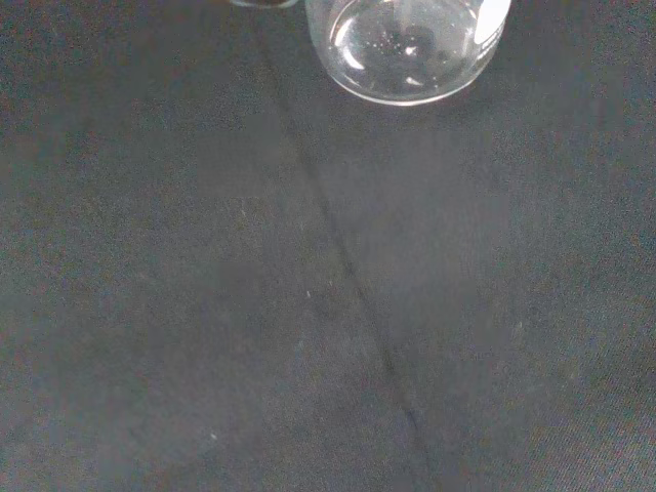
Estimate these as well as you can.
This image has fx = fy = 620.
From where the camera is, is the spot at column 639, row 331 the more distant one compared to the spot at column 321, row 128? (Y/N)
=> N.
What distance is the spot at column 253, row 153 from the camera at? Use cm. Roughly is fine. Use a full sentence.
=> Seen from the camera, the spot at column 253, row 153 lies at a depth of 27 centimeters.
From the camera's point of view, which is nearer: the spot at column 227, row 427 or the spot at column 252, row 126? Use a full sentence.
=> Out of the spot at column 227, row 427 and the spot at column 252, row 126, closest to the camera is the spot at column 227, row 427.
